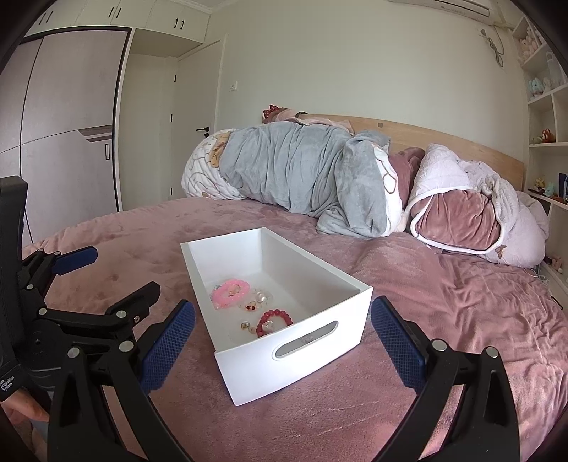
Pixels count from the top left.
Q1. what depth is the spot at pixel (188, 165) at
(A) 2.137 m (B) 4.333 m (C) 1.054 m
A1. C

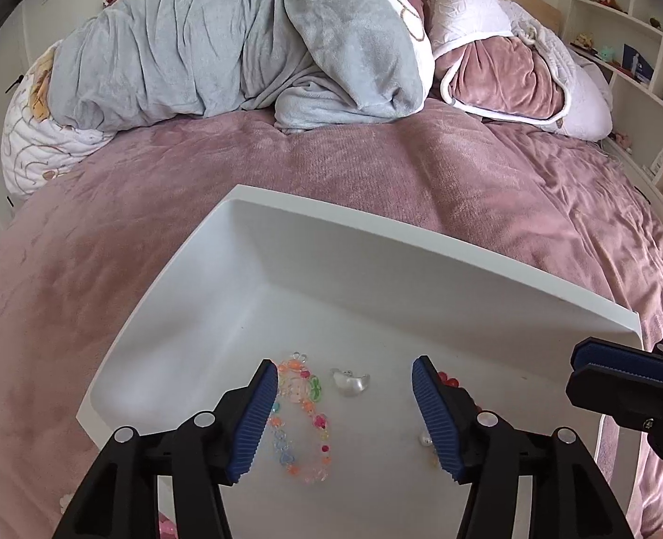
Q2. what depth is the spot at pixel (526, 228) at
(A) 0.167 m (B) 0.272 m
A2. B

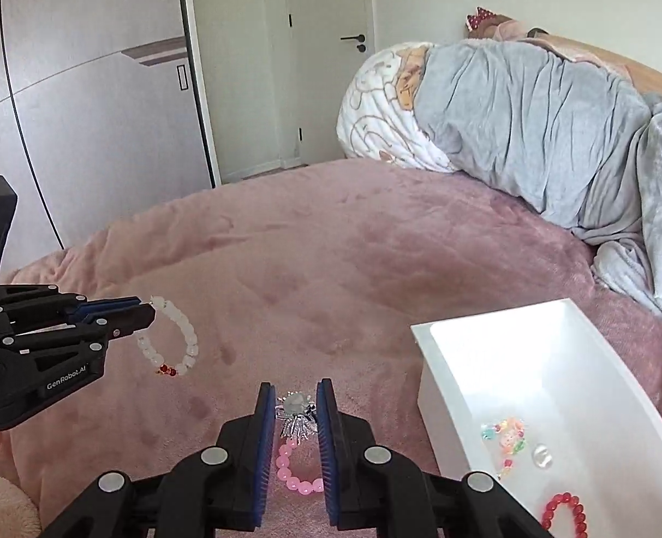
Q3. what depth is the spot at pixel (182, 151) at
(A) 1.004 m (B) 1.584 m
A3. B

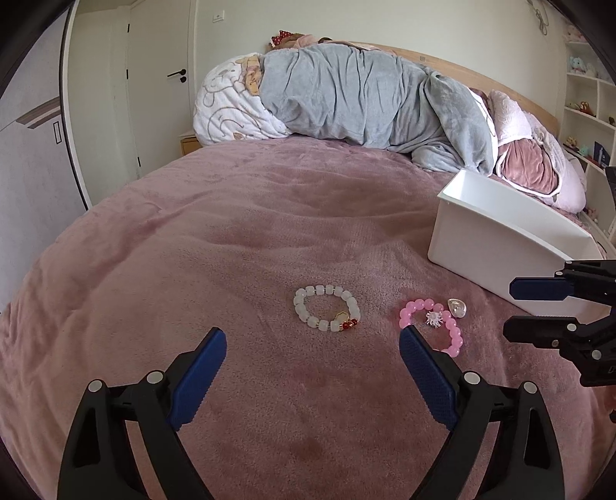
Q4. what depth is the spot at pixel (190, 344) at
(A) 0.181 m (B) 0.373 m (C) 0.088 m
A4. A

